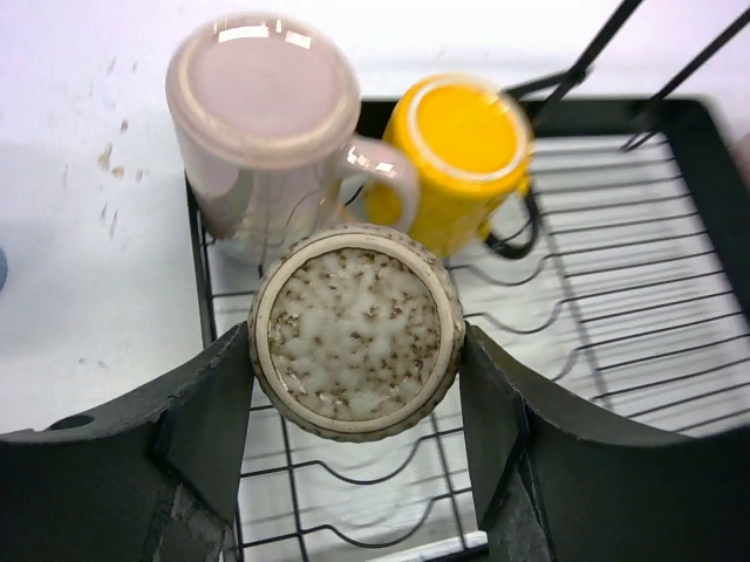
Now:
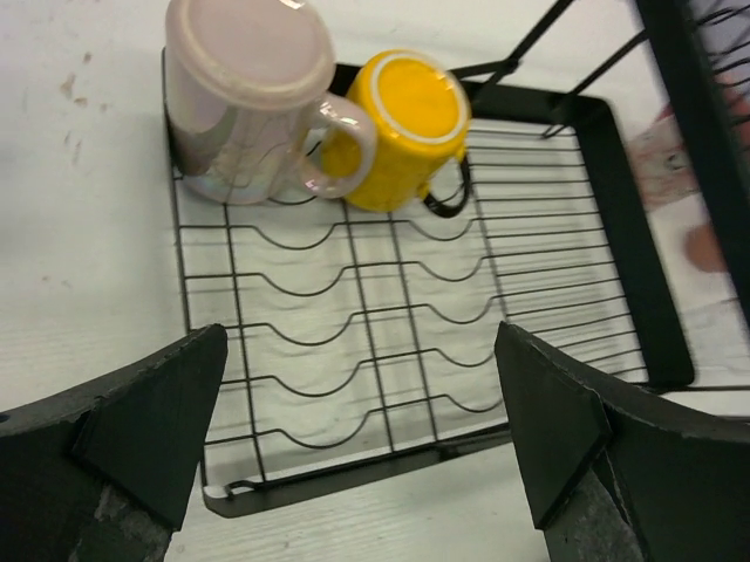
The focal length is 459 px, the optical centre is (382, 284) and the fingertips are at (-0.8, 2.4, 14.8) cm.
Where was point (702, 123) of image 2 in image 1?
out of view
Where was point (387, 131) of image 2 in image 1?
[430, 173]
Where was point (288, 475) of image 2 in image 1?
out of view
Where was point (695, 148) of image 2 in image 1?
out of view
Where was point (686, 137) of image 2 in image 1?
out of view
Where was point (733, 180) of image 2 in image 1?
out of view
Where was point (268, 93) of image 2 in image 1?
[282, 148]
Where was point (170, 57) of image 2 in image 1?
[174, 122]
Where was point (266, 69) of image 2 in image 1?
[277, 122]
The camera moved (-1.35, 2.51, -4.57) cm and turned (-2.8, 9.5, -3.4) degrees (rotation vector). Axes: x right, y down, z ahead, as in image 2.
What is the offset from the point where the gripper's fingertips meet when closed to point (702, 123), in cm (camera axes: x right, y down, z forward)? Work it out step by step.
Same point in image 1: out of view, so can't triangulate
Depth ≈ 17.6 cm
Right of the camera ≈ 12.5 cm
Down from the camera ≈ -6.3 cm
From the fingertips = (right, down, depth) - fingertips = (12.5, -6.3, 17.6) - (-0.8, 2.4, 14.8) = (13.3, -8.7, 2.8) cm
Between the fingers? no
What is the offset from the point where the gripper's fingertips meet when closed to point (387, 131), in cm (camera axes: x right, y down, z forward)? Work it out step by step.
Same point in image 1: (430, 173)
Lens distortion: small
Without the rotation = (430, 173) rotated by (2.8, -9.5, 3.4) degrees = (361, 150)
Shift in x = 361 - 387 = -26 px
Pixels from centre = 361 - 382 = -21 px
Depth = (focal length * move right - pixels from centre * move ahead) / shift = (459 * (-1.35) - (-21) * (-4.57)) / (-26) = (-619.65 - 95.97) / (-26) = -715.62 / (-26) = 27.5 cm
Right of the camera = (x - centre x) * depth / focal length = (387 - 382) * 27.5 / 459 = 0.3 cm
Down from the camera = (y - centre y) * depth / focal length = (131 - 284) * 27.5 / 459 = -9.2 cm
From the fingertips = (right, down, depth) - fingertips = (0.3, -9.2, 27.5) - (-0.8, 2.4, 14.8) = (1.1, -11.6, 12.7) cm
Between the fingers? no
